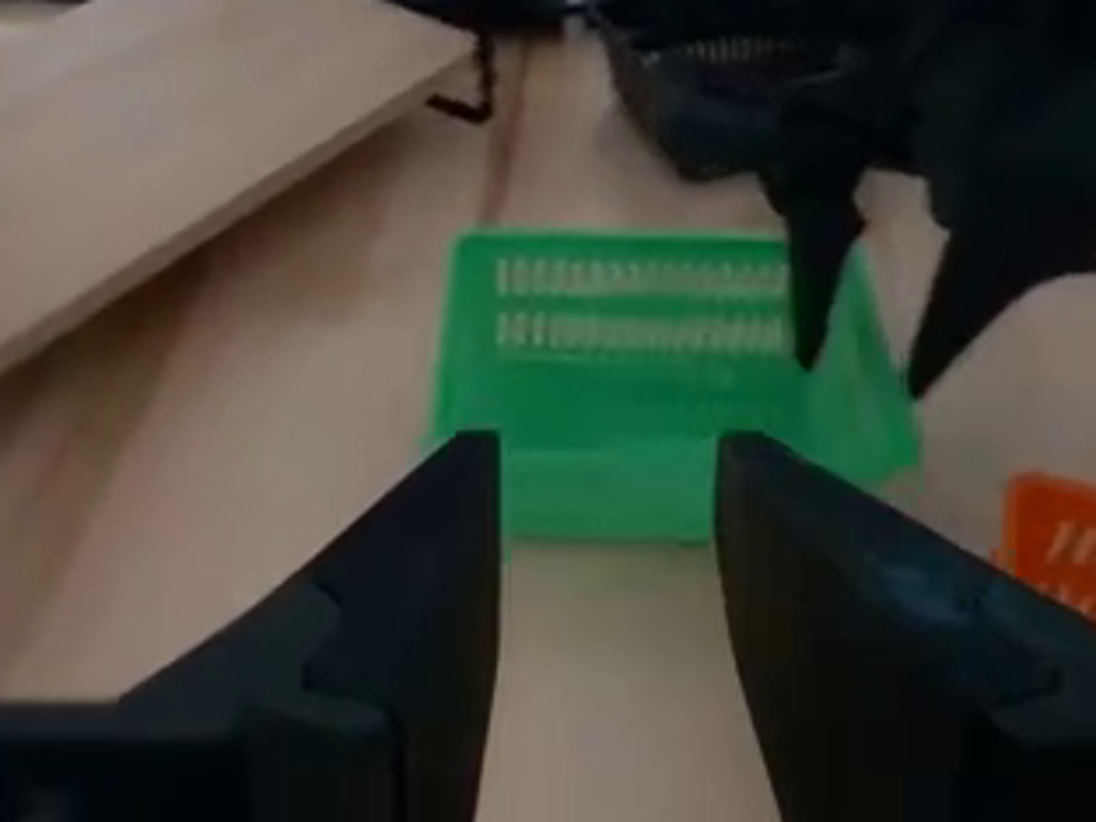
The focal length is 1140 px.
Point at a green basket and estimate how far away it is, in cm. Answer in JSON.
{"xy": [618, 334], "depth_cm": 44.5}
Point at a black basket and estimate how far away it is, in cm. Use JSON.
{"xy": [740, 40], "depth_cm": 65.2}
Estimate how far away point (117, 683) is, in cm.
35.2
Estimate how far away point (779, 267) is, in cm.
42.5
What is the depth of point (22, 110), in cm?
52.2
